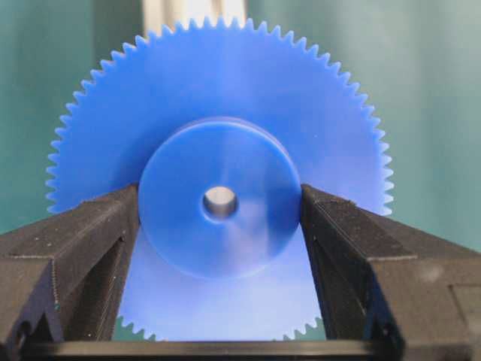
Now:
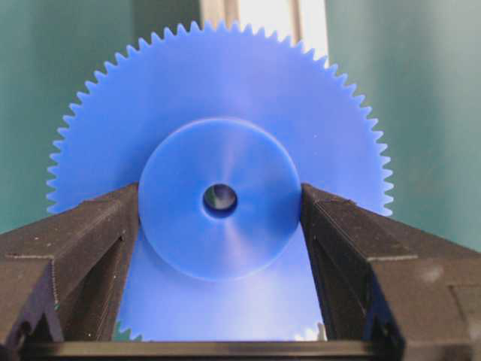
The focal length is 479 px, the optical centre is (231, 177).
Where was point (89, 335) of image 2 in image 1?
on the gripper
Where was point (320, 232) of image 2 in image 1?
on the gripper
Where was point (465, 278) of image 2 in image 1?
on the gripper
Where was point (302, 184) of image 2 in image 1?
moved
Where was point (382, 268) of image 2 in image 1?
on the gripper
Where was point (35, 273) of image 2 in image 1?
on the gripper
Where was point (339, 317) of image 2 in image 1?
on the gripper
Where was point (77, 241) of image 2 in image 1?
on the gripper
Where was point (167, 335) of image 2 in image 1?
hidden
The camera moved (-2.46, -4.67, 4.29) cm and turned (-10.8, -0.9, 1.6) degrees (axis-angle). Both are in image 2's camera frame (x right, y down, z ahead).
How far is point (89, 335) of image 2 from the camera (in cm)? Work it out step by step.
Match in image 1: it moves with the camera, so can't triangulate
Estimated depth ≈ 12.6 cm
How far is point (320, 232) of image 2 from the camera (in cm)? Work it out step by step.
Match in image 1: it moves with the camera, so can't triangulate
Estimated depth ≈ 13.1 cm
